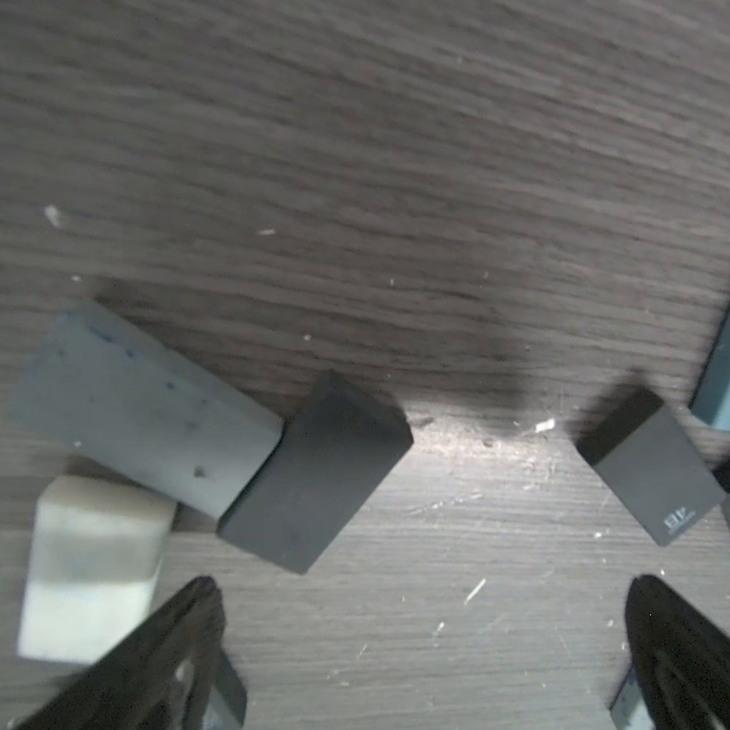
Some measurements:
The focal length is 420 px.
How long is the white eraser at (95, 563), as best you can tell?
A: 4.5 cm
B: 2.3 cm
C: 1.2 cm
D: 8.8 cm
A
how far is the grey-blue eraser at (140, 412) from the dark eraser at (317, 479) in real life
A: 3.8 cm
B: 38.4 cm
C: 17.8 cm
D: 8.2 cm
A
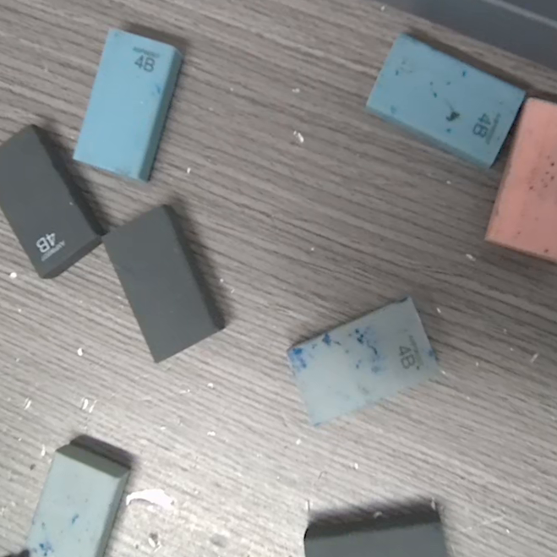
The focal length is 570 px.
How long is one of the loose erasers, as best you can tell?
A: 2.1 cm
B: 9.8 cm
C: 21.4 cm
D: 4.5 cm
D
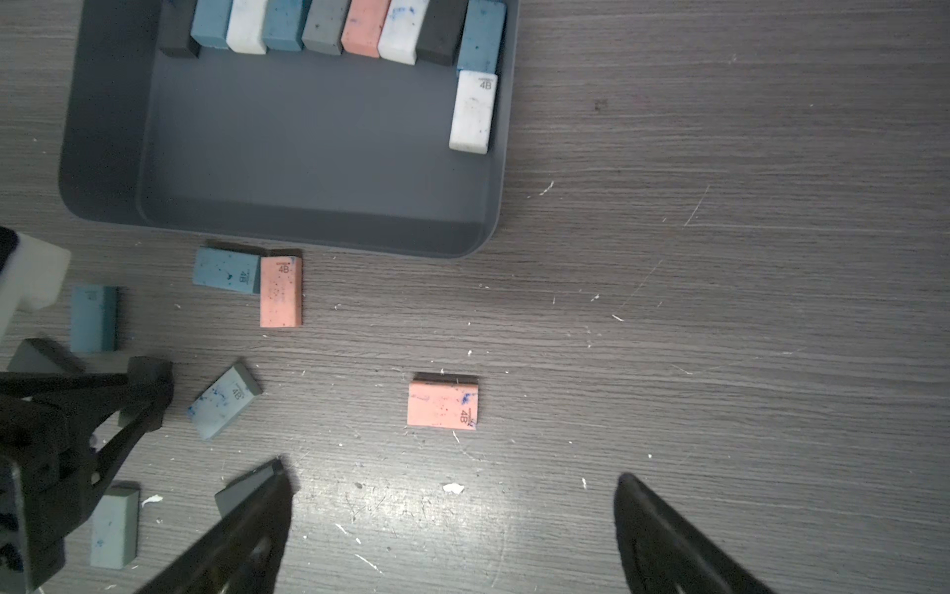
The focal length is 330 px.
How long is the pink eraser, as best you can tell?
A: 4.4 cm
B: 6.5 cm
A
